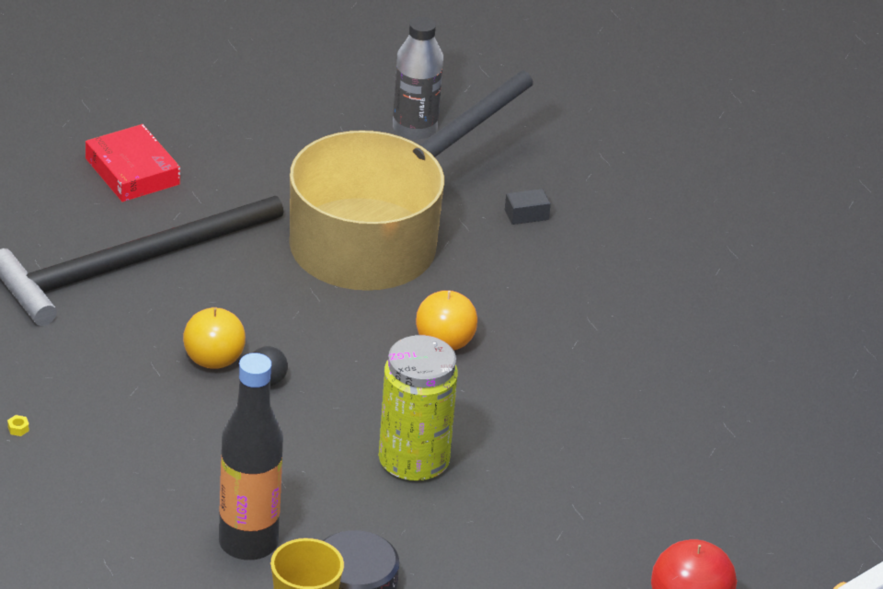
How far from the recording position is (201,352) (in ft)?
11.146

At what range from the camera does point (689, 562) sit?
3138mm

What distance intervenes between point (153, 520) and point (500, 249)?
1.938 feet

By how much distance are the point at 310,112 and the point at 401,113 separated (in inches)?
4.57

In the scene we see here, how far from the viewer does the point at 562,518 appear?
10.782 feet

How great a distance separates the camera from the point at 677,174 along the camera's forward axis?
375.8 centimetres

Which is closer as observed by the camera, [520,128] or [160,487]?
[160,487]

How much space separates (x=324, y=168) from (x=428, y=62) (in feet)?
0.626

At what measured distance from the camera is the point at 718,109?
12.682 feet

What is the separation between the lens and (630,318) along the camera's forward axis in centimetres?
354.4

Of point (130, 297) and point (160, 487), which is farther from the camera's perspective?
point (130, 297)

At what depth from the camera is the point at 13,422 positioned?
3.335 meters

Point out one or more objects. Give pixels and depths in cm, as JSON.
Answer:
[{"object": "bottle", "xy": [418, 82], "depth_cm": 372.6}, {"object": "can", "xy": [366, 560], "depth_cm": 316.8}]

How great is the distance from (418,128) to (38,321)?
1.824 feet

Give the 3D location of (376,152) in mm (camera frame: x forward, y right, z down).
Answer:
(3636, -73, -160)

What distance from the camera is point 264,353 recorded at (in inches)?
133.54

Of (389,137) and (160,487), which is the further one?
(389,137)

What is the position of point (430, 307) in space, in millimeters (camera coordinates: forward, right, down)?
(3449, -11, 14)
